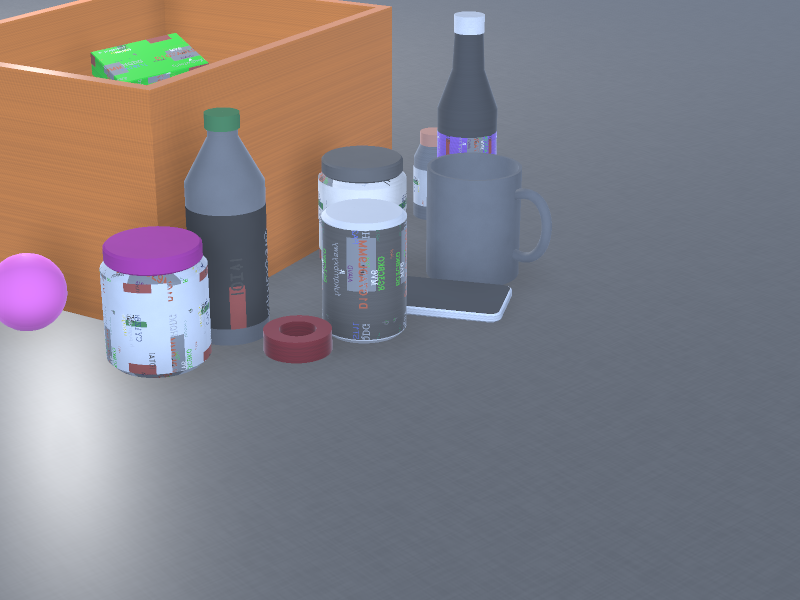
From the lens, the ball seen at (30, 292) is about 1.26 metres away.
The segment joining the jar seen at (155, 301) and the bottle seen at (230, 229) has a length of 0.10 metres.
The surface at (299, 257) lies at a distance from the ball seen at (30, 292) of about 0.30 metres.
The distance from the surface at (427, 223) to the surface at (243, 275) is 0.23 metres.
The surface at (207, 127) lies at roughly 1.23 metres from the camera.
